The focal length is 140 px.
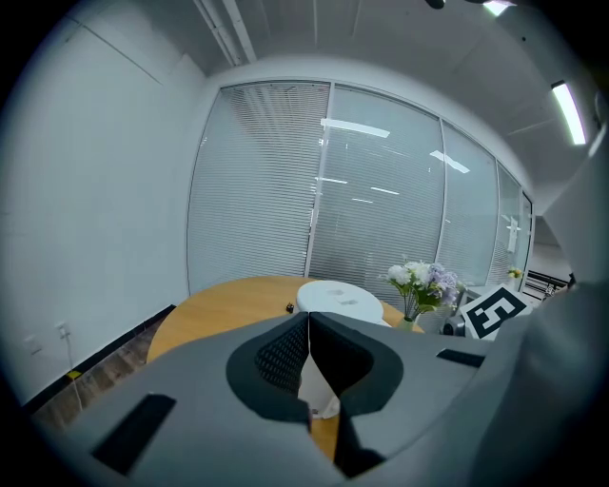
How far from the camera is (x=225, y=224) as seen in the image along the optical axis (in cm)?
101.6

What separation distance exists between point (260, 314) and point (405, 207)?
3.894 feet

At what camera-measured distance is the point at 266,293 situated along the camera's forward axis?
677 mm

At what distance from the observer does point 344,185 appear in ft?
3.16

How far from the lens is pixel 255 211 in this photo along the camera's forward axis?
1.00 m

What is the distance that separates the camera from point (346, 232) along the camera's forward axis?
3.249ft

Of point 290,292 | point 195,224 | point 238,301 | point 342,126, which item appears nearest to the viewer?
point 238,301

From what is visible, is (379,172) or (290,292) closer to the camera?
(290,292)

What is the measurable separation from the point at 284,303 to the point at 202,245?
3.008 ft

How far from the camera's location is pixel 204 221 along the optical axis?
101.9 cm

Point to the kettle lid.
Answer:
(339,298)

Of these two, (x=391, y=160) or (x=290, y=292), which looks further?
(x=391, y=160)

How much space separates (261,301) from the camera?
59.0cm

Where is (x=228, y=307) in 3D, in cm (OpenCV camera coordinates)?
(-30.8, 26.3, 50.8)

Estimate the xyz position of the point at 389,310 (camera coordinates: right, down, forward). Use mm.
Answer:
(399, 324, 588)

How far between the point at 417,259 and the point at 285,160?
4.224ft

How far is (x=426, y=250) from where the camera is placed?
98.6cm

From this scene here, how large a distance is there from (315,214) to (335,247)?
0.27 meters
